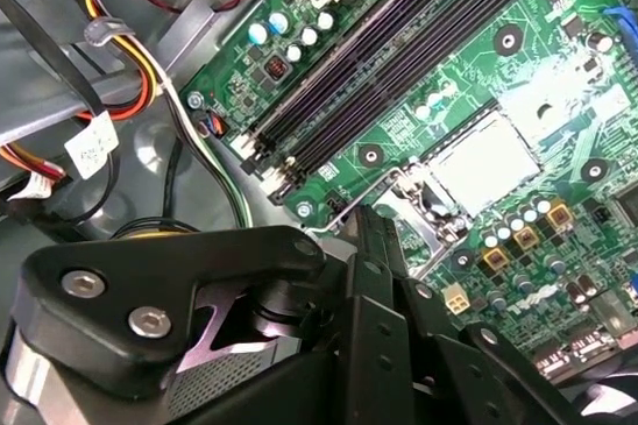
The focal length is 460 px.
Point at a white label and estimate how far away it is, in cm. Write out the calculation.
Position in the image: (90, 149)
Endpoints: (83, 131), (106, 158)
Size in the image = √((106 - 83)² + (158 - 131)²) = 35 px
Physical size ≈ 1.1 cm
Depth = focal length × physical size / size in the image = 460 × 1.1 / 35 = 14.5 cm
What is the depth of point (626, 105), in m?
0.201
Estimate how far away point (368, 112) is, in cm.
20.7
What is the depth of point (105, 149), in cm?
15.6
